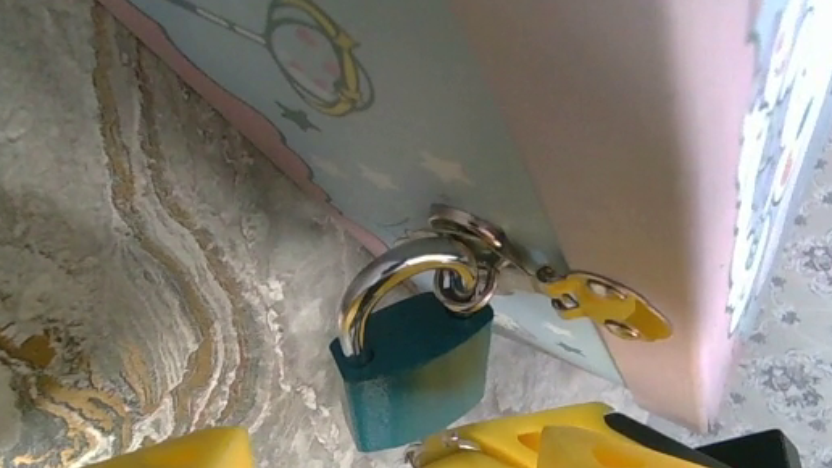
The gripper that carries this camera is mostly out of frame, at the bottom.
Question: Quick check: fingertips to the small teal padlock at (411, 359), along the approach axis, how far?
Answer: 0.8 cm

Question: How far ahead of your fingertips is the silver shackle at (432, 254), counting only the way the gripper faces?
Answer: 0.8 cm

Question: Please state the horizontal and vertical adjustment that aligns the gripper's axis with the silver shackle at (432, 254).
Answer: 0.5 cm right, 3.0 cm up

